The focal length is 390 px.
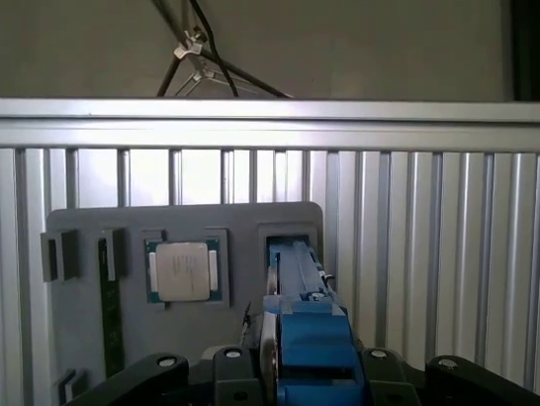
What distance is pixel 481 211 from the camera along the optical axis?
0.30 meters

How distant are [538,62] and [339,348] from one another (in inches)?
48.11

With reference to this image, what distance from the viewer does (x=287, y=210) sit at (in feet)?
0.95

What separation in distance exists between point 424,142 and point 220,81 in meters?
0.75

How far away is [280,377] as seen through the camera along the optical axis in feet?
0.36

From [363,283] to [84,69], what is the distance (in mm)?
1091

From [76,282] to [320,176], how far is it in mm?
199

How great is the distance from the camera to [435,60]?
109.7 cm

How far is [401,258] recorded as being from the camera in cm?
30.1

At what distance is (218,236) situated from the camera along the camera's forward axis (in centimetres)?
28.0

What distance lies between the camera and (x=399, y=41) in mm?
1096

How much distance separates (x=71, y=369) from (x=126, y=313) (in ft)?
0.20

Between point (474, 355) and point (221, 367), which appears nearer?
point (221, 367)

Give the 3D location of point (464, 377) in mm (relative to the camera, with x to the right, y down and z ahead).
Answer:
(52, 47, 104)

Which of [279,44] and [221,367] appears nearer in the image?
[221,367]

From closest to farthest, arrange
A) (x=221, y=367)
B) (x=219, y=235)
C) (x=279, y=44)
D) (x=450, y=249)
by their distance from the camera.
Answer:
1. (x=221, y=367)
2. (x=219, y=235)
3. (x=450, y=249)
4. (x=279, y=44)

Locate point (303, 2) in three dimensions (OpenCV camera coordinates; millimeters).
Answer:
(91, -555, 1092)

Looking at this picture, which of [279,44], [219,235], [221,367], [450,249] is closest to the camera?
[221,367]

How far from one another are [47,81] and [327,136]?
1.09m

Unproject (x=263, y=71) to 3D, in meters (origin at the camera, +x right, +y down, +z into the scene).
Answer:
(-0.018, -0.363, 1.091)

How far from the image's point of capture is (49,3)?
43.29 inches

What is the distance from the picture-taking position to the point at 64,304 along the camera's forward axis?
289 millimetres

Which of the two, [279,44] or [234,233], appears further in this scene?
[279,44]
